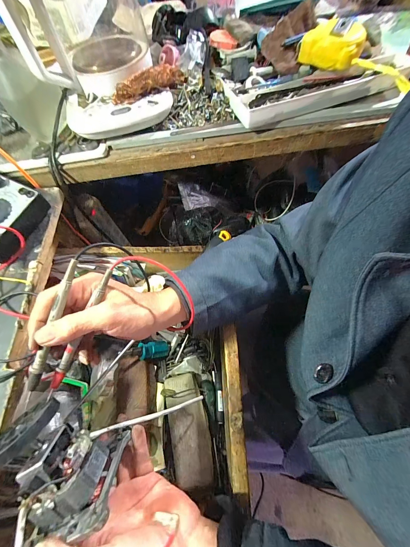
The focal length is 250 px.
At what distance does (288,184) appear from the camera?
2.275 ft

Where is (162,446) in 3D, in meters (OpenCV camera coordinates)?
(-0.066, 0.271, 0.397)

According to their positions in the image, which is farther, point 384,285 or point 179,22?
point 179,22

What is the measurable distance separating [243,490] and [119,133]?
0.52 meters

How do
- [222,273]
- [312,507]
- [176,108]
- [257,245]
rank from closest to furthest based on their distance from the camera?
1. [222,273]
2. [257,245]
3. [176,108]
4. [312,507]

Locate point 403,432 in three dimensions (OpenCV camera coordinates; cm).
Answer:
(18.6, 14.9, 23.7)

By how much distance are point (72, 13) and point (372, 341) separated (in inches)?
25.25

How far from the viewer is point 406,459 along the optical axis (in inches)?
8.88

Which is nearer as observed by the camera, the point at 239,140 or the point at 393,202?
the point at 393,202

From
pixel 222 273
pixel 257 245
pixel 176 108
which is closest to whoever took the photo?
pixel 222 273

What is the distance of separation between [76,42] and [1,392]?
1.894 ft

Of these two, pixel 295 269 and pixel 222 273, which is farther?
pixel 295 269

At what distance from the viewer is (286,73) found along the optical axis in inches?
15.55

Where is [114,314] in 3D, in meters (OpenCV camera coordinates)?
(-0.089, 0.040, 0.247)

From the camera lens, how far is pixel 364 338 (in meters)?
0.23

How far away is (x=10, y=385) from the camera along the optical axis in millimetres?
275

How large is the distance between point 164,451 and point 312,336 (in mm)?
301

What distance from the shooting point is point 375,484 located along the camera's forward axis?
0.23 meters

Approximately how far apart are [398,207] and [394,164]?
39mm

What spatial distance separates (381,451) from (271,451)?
0.28 m

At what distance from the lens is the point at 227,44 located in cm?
40.6

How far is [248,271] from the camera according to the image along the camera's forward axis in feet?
1.14

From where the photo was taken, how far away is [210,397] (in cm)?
41.6
